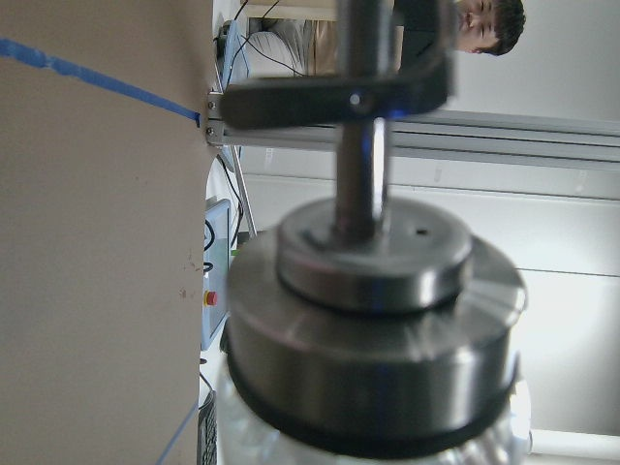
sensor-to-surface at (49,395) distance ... 11.7 inches
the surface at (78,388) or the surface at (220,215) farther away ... the surface at (220,215)
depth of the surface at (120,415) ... 16.0 inches
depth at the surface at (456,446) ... 5.0 inches
